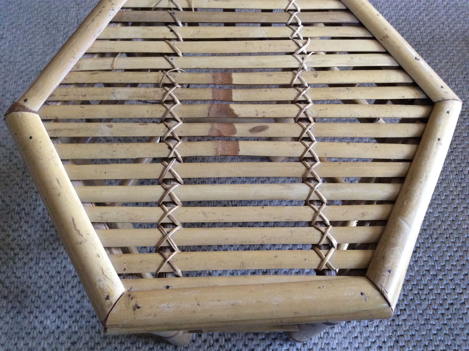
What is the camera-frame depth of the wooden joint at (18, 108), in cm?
53.7
